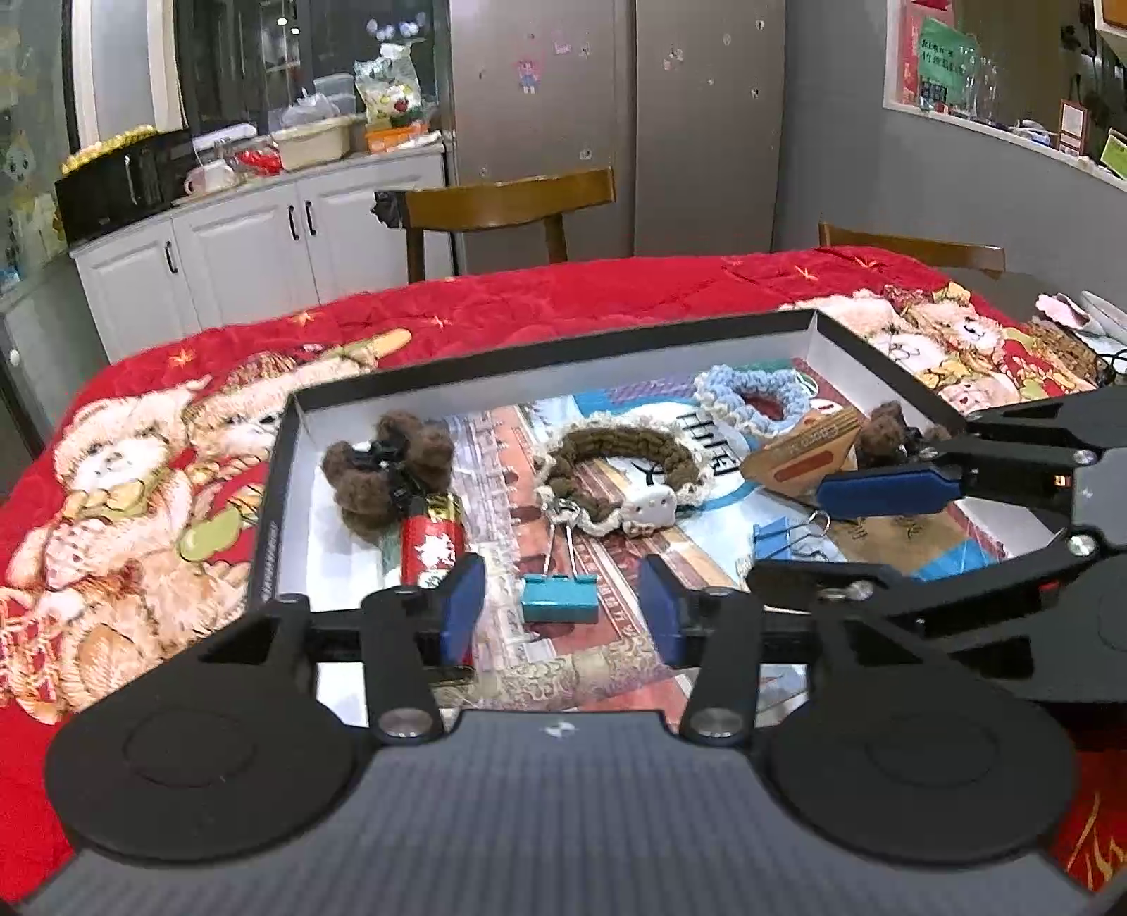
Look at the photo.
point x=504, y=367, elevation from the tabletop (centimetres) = 2.7
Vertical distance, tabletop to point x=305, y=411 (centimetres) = 2.7
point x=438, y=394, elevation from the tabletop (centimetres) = 2.1
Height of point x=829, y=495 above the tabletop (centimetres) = 2.8
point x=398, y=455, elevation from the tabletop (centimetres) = 2.8
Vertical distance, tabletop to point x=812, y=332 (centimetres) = 2.0
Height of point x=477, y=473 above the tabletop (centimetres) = 0.0
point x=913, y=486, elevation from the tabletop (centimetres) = 4.9
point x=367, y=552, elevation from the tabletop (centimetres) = 0.0
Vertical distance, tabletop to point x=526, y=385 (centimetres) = 1.6
